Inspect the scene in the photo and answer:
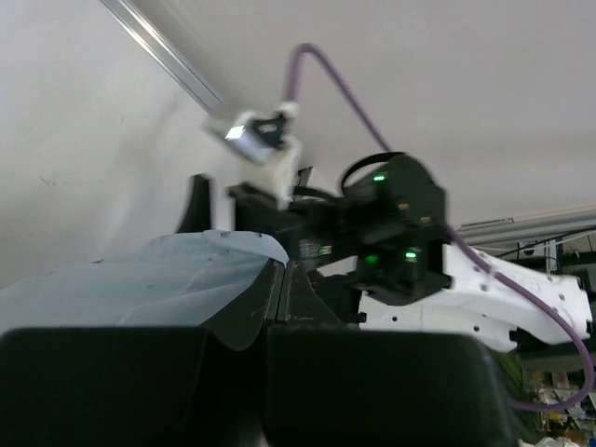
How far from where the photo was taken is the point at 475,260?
1.173 feet

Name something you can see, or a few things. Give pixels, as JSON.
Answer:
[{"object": "blue cloth", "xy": [177, 279]}]

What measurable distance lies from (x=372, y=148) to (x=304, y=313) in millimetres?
609

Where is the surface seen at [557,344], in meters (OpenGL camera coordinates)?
(0.281, -0.127, -0.392)

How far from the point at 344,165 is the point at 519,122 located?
0.979ft

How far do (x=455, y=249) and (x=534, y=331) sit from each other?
0.137m

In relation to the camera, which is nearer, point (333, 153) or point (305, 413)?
point (305, 413)

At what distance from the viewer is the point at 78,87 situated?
41.3 cm

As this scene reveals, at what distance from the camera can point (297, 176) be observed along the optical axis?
0.730m

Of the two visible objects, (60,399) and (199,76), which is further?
(199,76)

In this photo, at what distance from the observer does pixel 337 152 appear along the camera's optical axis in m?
0.689

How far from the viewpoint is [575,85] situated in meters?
0.471

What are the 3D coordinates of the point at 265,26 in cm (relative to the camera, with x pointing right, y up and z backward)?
(-4.6, 28.6, -51.8)

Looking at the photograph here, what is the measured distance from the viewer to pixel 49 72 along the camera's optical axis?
39.2 centimetres

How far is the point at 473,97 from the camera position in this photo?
523 mm

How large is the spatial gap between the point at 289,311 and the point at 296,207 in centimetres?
20.1

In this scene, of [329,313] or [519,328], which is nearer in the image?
[329,313]

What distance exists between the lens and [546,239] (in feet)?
2.243
